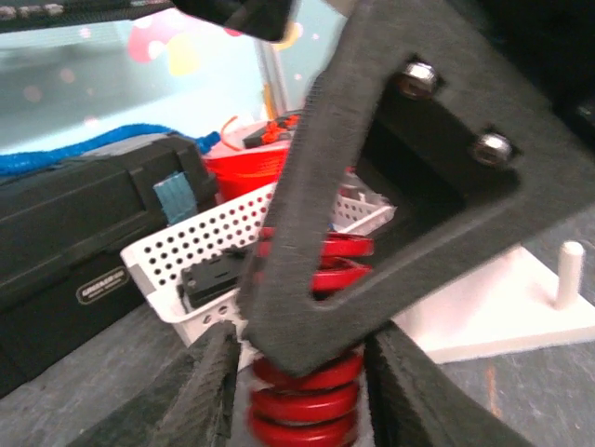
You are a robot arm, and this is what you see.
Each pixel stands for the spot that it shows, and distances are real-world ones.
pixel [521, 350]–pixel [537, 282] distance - 3.1 inches
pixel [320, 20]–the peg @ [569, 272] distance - 26.9 inches
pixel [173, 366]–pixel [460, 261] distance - 2.5 inches
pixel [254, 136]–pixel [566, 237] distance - 18.5 inches
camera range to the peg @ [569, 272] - 11.0 inches
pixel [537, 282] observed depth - 13.1 inches
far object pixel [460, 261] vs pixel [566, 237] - pixel [566, 237]
